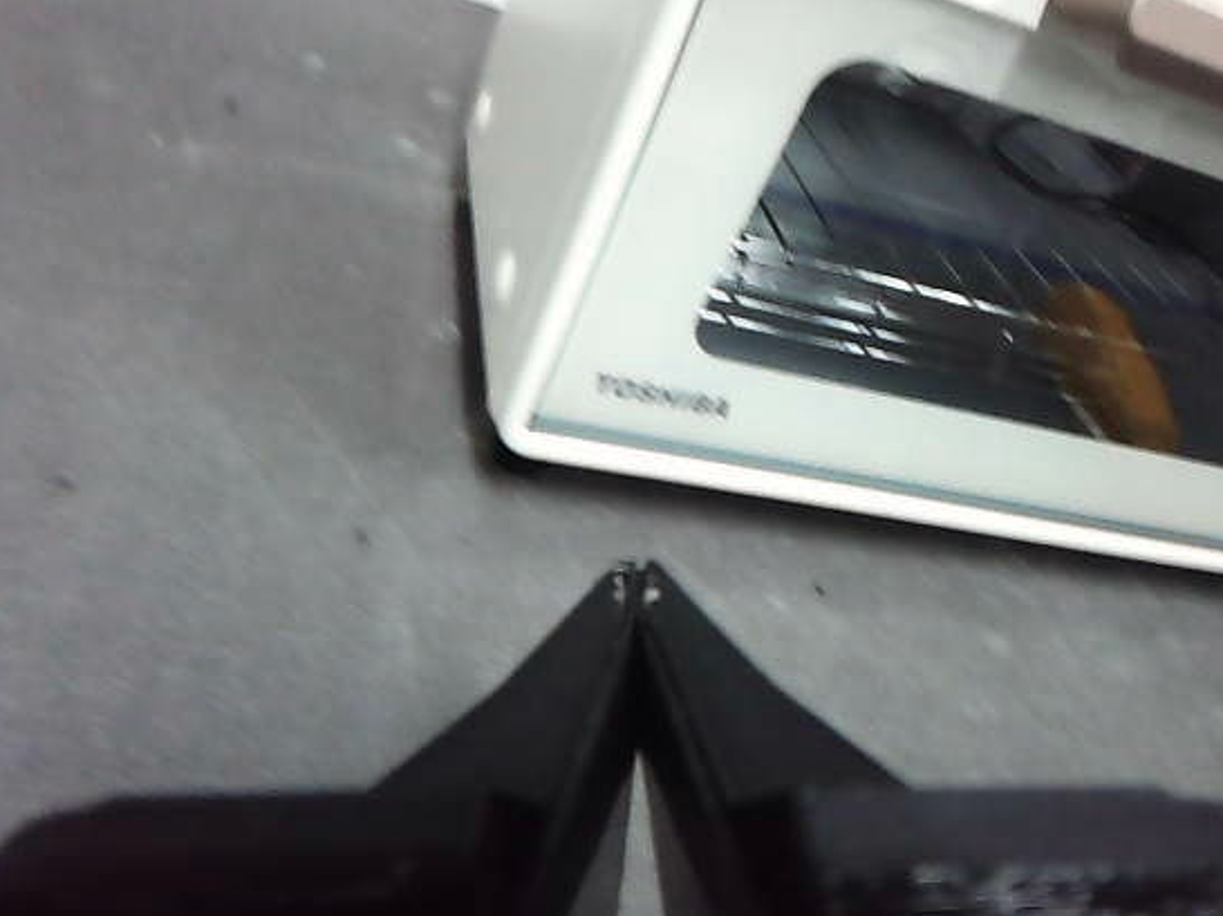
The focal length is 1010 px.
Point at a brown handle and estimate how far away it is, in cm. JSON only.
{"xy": [1179, 43], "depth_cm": 22.3}
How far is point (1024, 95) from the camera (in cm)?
24.7
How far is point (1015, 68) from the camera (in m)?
0.24
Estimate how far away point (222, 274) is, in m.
0.34
